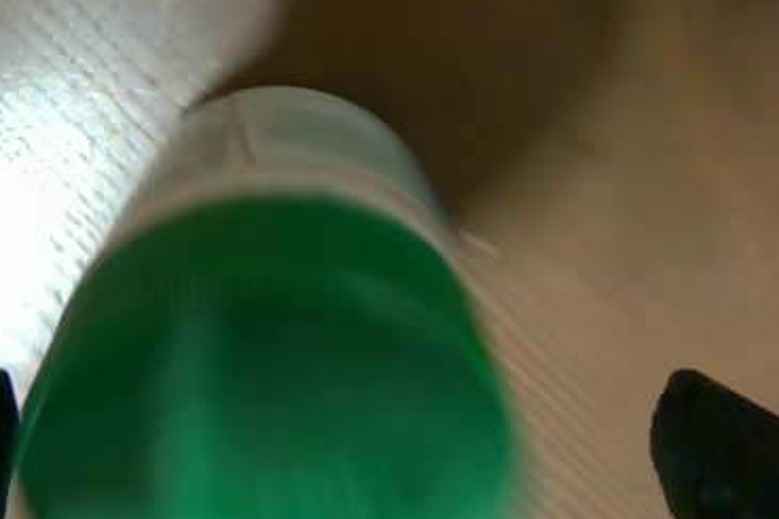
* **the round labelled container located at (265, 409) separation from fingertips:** 2cm.
